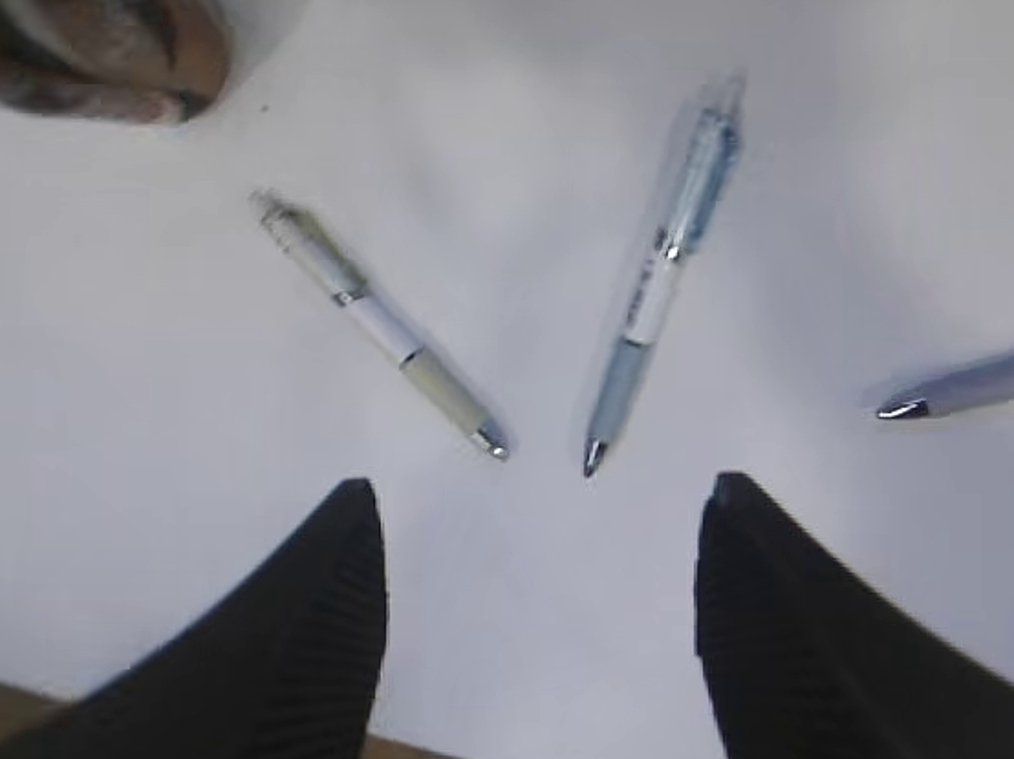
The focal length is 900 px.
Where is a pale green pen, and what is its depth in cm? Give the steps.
Pixel: (377, 324)
Edges: (261, 191), (498, 458)
Apparent span = √((498 − 261)² + (458 − 191)²) = 357 px
Actual span ≈ 14.9 cm
Depth = focal length × actual span / apparent span = 900 × 14.9 / 357 = 37.6 cm
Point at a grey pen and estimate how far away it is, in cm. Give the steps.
Pixel: (1007, 377)
Edges: (996, 357), (1008, 401)
Apparent span = √((1008 − 996)² + (401 − 357)²) = 46 px
Actual span ≈ 1.5 cm
Depth = focal length × actual span / apparent span = 900 × 1.5 / 46 = 29.3 cm
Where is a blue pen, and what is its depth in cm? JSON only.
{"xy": [659, 275], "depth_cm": 32.0}
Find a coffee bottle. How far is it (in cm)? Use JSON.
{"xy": [83, 35], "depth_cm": 30.0}
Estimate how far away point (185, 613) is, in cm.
42.4
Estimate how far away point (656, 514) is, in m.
0.342
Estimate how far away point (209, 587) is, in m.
0.417
